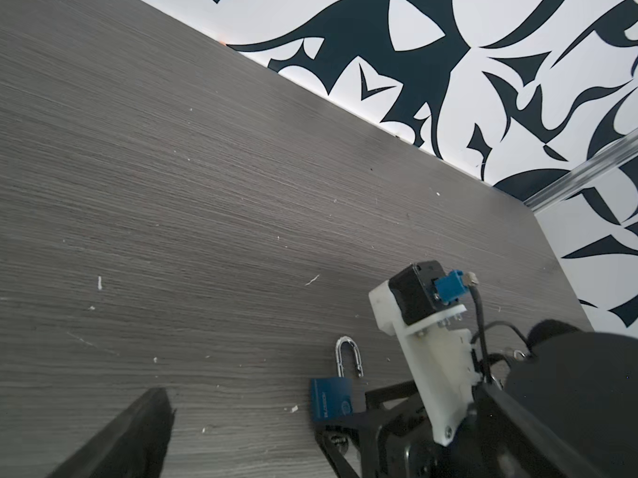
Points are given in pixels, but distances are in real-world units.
(1) Can you measure pixel (363, 210) to pixel (231, 441)? Tell me briefly.
Solution: The Euclidean distance from pixel (363, 210) to pixel (231, 441) measures 30.5 centimeters.
(2) Distance of pixel (577, 121) relative to pixel (195, 35)? Use a full sentence.
Solution: Measured in 3D, the distance from pixel (195, 35) to pixel (577, 121) is 77.4 centimeters.
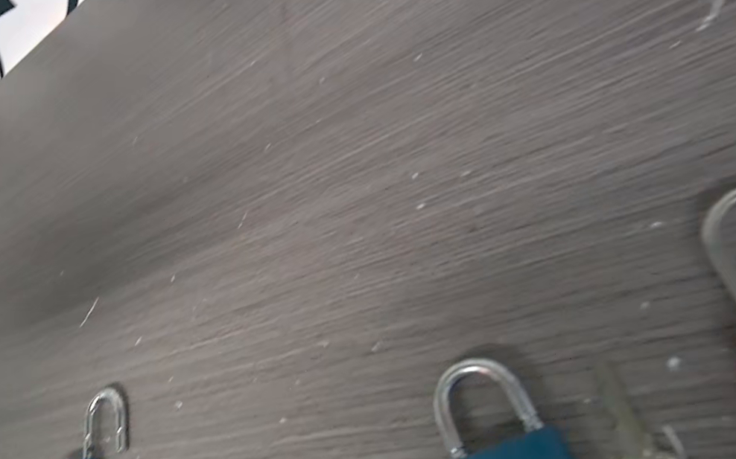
(3) Can you measure pixel (426, 304) to pixel (249, 225)? Tell me briefly.
Solution: The Euclidean distance from pixel (426, 304) to pixel (249, 225) measures 10.8 centimeters.
(4) Distance of pixel (223, 286) relative to pixel (304, 194)? Use a full sentence.
Solution: Measured in 3D, the distance from pixel (304, 194) to pixel (223, 286) is 6.5 centimeters.
